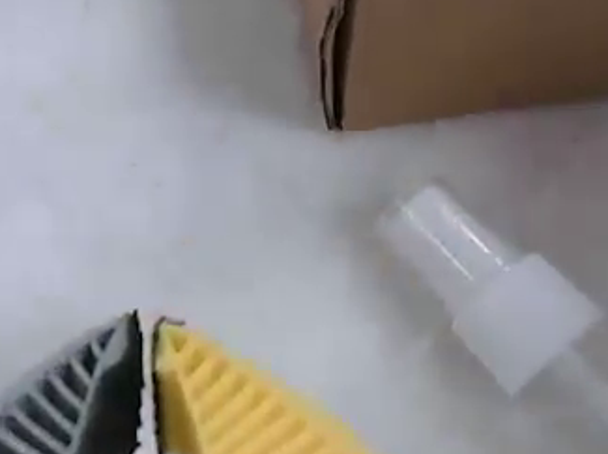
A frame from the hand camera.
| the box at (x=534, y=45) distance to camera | 0.174 m |
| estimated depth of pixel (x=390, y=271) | 0.183 m |
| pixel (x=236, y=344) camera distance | 0.176 m |
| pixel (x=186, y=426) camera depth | 0.109 m |
